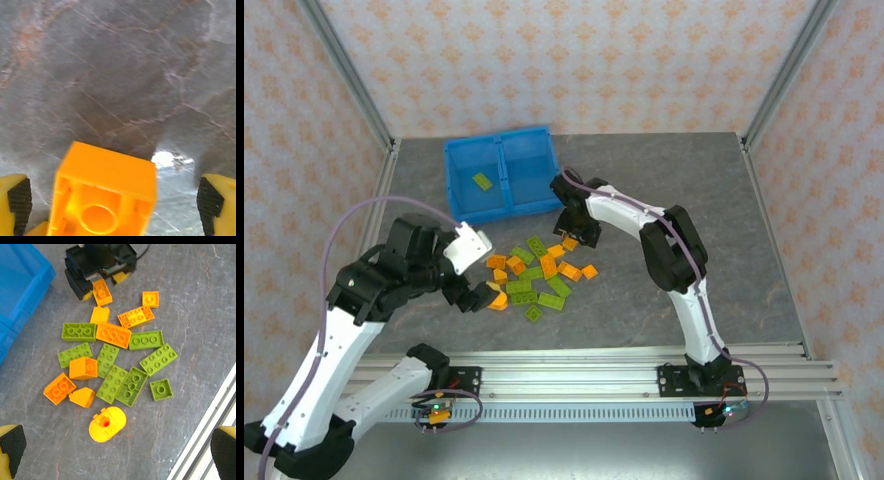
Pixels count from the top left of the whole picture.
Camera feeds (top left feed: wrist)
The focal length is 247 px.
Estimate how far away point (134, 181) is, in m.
0.08
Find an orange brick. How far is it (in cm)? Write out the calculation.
Pixel: (104, 189)
Endpoints: (53, 192), (152, 211)
Size in pixels = √((152 - 53)² + (211 - 192)²) = 101 px
Real size ≈ 3.1 cm
Depth = focal length × real size / size in pixels = 247 × 3.1 / 101 = 7.6 cm
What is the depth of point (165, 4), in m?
0.08
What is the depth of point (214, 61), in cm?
8.0
